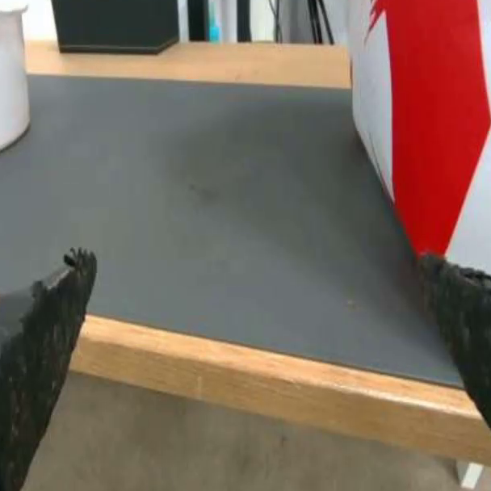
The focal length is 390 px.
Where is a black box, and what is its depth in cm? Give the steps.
Location: (105, 13)
Edges: (54, 14), (177, 14)
Size in pixels = 177 - 54 = 123 px
Physical size: about 22.4 cm
Distance from the camera = focal length * physical size / size in pixels = 390 * 22.4 / 123 = 71.0 cm
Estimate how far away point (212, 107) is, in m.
0.470
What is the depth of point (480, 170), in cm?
15.5
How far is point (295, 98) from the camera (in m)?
0.488
